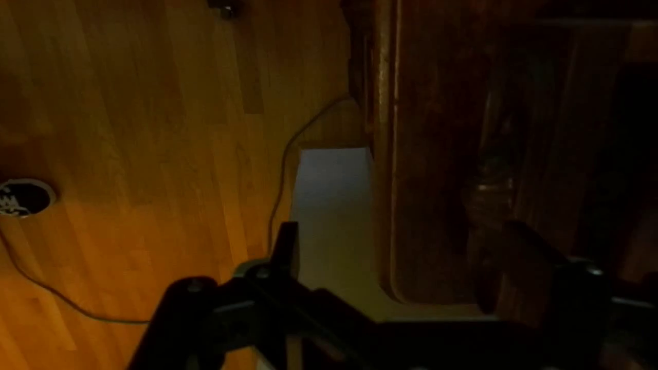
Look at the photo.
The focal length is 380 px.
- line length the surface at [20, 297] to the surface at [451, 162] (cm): 172.0
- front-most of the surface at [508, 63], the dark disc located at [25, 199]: surface at [508, 63]
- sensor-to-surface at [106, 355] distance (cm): 153.3
